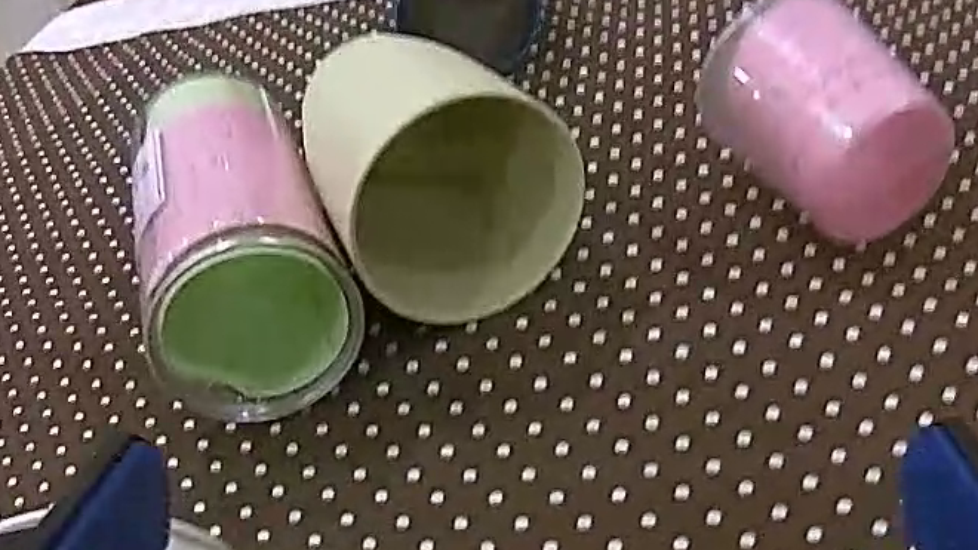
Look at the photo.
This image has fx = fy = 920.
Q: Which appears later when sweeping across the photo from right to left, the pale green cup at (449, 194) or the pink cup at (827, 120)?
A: The pale green cup
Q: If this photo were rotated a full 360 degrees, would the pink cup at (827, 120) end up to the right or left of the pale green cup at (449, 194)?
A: Right
